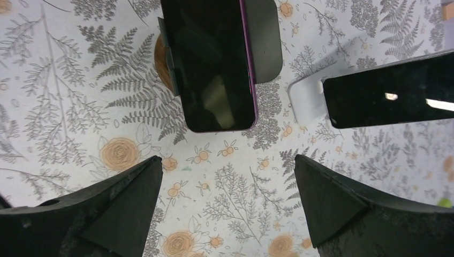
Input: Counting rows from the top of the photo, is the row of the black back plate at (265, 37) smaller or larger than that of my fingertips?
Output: smaller
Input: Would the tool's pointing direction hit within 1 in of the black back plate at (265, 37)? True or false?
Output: false
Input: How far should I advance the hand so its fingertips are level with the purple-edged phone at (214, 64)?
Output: approximately 0.083 m
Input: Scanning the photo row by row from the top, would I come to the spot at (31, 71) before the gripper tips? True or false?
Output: true
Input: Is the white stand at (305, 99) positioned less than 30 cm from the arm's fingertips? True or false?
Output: true
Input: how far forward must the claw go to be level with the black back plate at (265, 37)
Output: approximately 0.088 m
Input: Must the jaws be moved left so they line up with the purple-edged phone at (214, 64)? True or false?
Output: true
